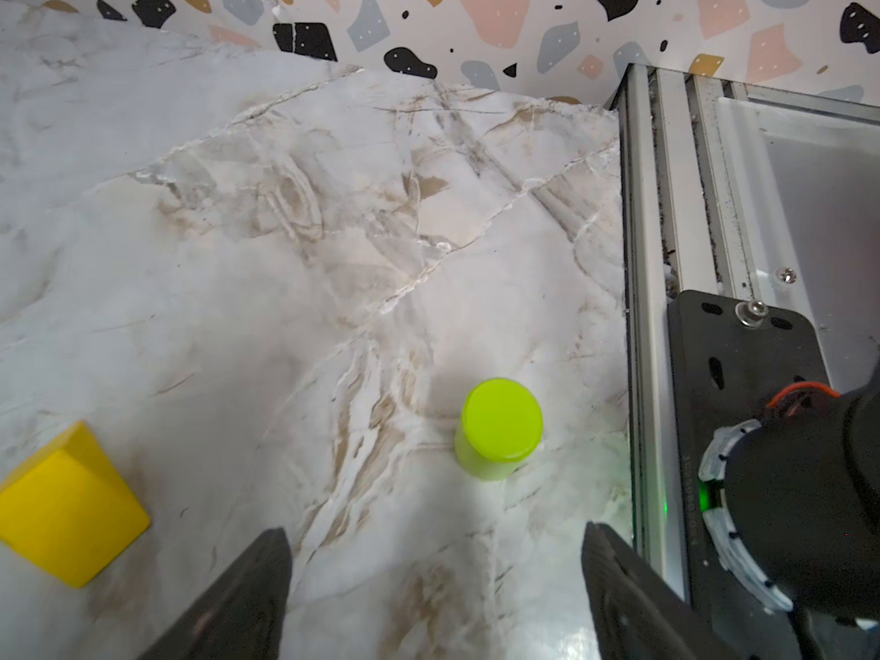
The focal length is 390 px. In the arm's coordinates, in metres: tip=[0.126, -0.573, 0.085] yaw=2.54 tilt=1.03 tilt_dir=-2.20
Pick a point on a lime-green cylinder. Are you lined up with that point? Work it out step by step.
Lime-green cylinder: pixel (497, 430)
Going straight down, the gripper lands at: (428, 571)
Offset right in the image ≈ 0.024 m
Offset up in the image ≈ 0.039 m
Image right, in the arm's axes = (cos(yaw), sin(yaw)) = (cos(2.54), sin(2.54)) = (-0.824, 0.566)
Image up, in the arm's axes = (-sin(yaw), cos(yaw)) = (-0.566, -0.824)
Move = offset right · image right + offset up · image up = 0.024 · (-0.824, 0.566) + 0.039 · (-0.566, -0.824) = (-0.042, -0.019) m
New position = tip + move = (0.126, -0.573) + (-0.042, -0.019) = (0.084, -0.592) m
Distance to move = √((-0.042)² + (-0.019)²) = 0.046 m
Lined up (within 0.02 m)? 0.046 ≥ 0.02, so no
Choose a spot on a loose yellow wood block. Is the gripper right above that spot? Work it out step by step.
Loose yellow wood block: pixel (62, 506)
Going straight down, the gripper lands at: (428, 571)
Offset right in the image ≈ -0.130 m
Offset up in the image ≈ 0.019 m
Image right, in the arm's axes = (cos(yaw), sin(yaw)) = (cos(2.54), sin(2.54)) = (-0.824, 0.566)
Image up, in the arm's axes = (-sin(yaw), cos(yaw)) = (-0.566, -0.824)
Move = offset right · image right + offset up · image up = -0.130 · (-0.824, 0.566) + 0.019 · (-0.566, -0.824) = (0.096, -0.089) m
New position = tip + move = (0.126, -0.573) + (0.096, -0.089) = (0.222, -0.662) m
Distance to move = √(0.096² + (-0.089)²) = 0.131 m
Lined up (within 0.02 m)? 0.131 ≥ 0.02, so no
